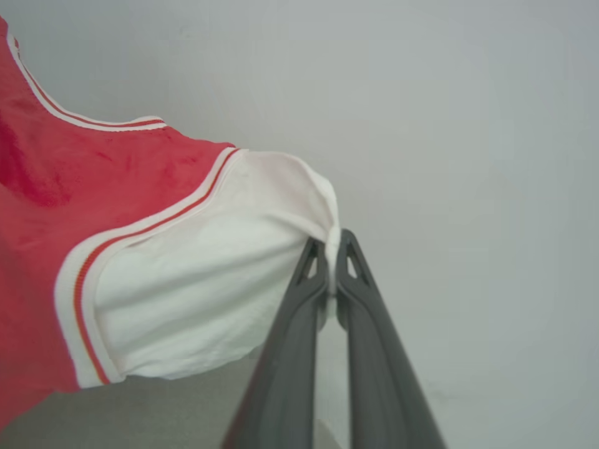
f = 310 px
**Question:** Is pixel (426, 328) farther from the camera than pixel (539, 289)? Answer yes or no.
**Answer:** yes

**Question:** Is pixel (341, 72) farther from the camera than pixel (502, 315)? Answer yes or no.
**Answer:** no

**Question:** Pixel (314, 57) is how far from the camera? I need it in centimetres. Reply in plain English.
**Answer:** 36.3 centimeters or so.

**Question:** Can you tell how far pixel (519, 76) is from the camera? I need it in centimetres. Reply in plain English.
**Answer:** Close to 30.5 centimeters.

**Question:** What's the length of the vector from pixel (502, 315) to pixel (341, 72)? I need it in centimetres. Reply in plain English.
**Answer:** Roughly 41.8 centimeters in a straight line.

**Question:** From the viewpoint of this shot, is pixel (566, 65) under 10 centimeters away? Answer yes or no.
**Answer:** no

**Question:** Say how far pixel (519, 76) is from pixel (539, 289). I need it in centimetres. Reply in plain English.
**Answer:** The distance is about 28.3 centimeters.

